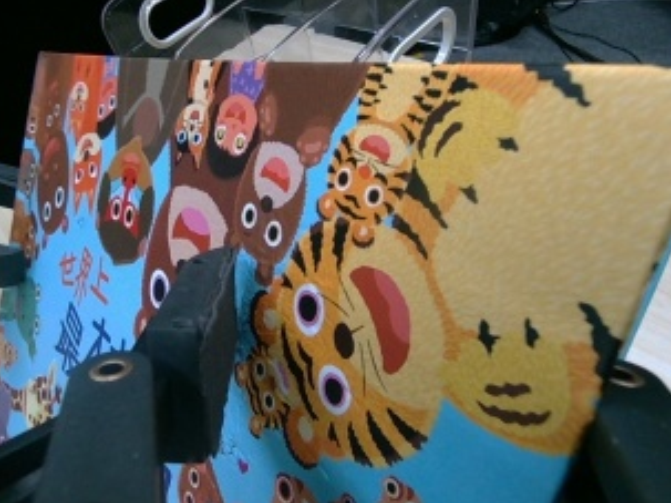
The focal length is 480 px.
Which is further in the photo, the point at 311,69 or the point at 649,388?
the point at 311,69

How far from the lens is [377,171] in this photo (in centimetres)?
8.0

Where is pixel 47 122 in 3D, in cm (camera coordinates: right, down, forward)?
(-13.2, -5.9, 20.9)

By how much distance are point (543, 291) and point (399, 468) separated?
1.37 inches

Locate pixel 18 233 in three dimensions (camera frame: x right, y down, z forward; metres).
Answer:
(-0.158, -0.009, 0.226)

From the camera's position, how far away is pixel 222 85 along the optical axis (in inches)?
4.48

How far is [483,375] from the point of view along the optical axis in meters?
0.067

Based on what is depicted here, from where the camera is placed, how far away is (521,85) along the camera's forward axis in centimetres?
6.5

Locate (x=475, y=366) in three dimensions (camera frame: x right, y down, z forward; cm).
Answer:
(1.9, 1.6, 6.8)

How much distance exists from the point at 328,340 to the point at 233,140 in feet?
0.174

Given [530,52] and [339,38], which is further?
[530,52]

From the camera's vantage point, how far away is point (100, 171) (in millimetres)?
172

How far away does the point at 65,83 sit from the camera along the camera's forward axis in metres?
0.197

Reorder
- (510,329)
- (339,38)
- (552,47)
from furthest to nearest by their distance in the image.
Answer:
1. (552,47)
2. (339,38)
3. (510,329)

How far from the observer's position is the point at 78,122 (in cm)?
18.6

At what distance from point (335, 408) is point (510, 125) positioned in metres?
0.053

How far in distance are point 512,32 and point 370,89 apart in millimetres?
1881

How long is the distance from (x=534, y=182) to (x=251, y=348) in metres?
0.061

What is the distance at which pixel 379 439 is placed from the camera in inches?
3.05

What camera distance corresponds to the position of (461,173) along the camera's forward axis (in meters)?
0.070

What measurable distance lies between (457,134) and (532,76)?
12 millimetres

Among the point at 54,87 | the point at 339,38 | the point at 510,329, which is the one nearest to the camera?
the point at 510,329

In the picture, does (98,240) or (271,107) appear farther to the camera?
(98,240)
